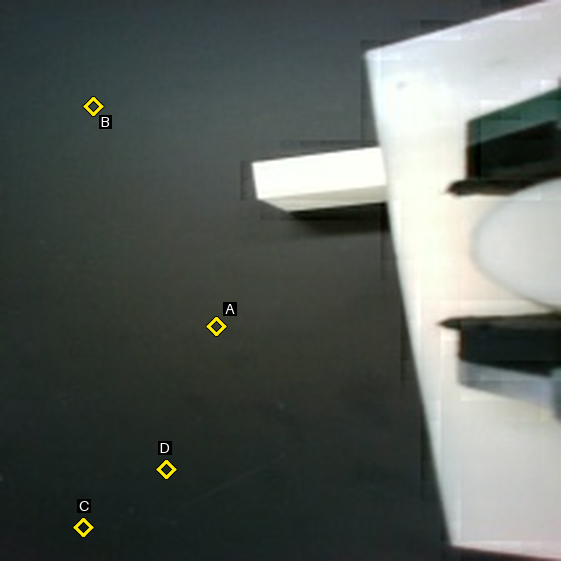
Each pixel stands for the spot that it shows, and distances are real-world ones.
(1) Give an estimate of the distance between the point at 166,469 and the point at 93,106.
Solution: About 24.1 centimeters.
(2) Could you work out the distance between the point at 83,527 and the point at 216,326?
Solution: About 13.6 centimeters.
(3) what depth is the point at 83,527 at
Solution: About 25.0 centimeters.
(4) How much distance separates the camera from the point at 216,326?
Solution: About 24.5 centimeters.
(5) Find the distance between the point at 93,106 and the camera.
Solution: About 27.6 centimeters.
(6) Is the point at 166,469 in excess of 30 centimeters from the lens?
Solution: No.
